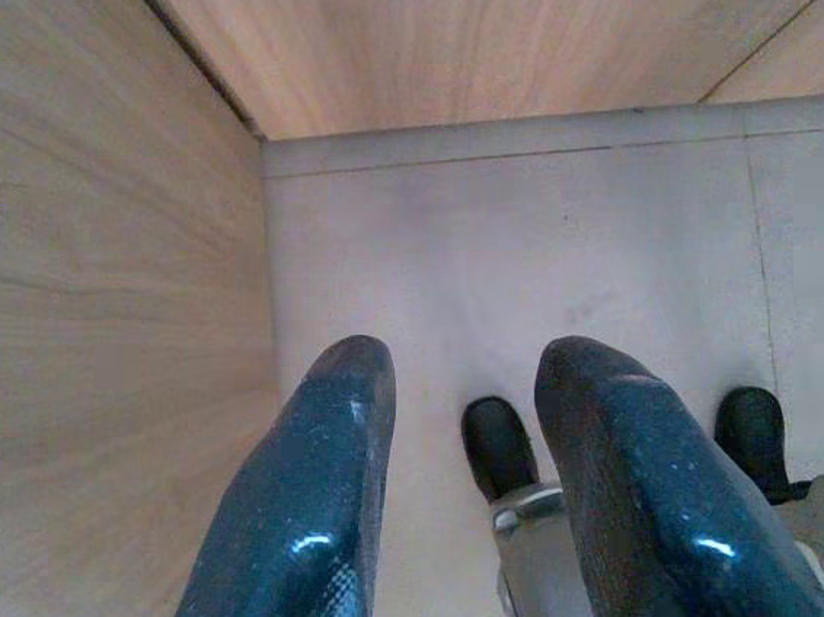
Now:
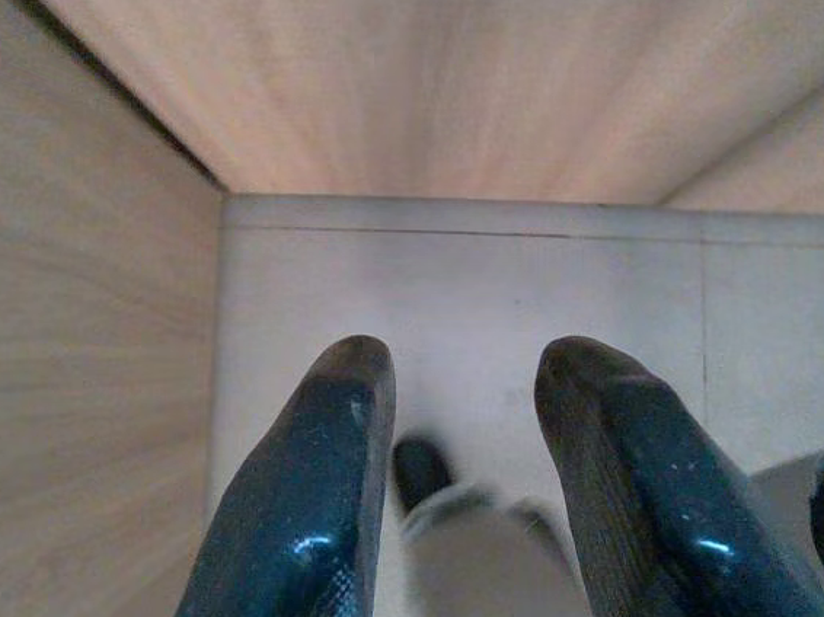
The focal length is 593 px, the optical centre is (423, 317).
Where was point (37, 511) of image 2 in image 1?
[155, 437]
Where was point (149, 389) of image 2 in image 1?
[225, 332]
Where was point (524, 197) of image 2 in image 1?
[564, 109]
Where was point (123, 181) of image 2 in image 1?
[181, 114]
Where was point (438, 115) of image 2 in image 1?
[490, 10]
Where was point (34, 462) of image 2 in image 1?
[146, 387]
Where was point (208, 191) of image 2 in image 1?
[248, 137]
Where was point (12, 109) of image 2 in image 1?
[85, 22]
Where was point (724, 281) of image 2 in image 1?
[772, 174]
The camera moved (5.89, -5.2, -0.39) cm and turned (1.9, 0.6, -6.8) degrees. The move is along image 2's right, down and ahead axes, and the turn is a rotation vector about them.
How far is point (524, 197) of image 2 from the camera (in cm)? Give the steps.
Same point in image 1: (564, 109)
Lens distortion: small
With the camera's turn undone = (564, 109) rotated by (-1.9, -0.6, 6.8) degrees = (578, 149)
Disparity in x = 578 - 524 = 54 px
Pixels from centre = 578 - 423 = 155 px
Depth = (focal length × move right - pixels from centre × move ahead) / disparity = (593 × 5.89 - 155 × (-0.39)) / 54 = (3492.77 - (-60.45)) / 54 = 3553.22 / 54 = 65.8 cm
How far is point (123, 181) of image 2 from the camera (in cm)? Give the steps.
Same point in image 1: (181, 114)
Lens distortion: small
With the camera's turn undone = (181, 114) rotated by (-1.9, -0.6, 6.8) degrees = (201, 108)
Disparity in x = 201 - 123 = 78 px
Pixels from centre = 201 - 423 = -222 px
Depth = (focal length × move right - pixels from centre × move ahead) / disparity = (593 × 5.89 - (-222) × (-0.39)) / 78 = (3492.77 - 86.58) / 78 = 3406.19 / 78 = 43.7 cm
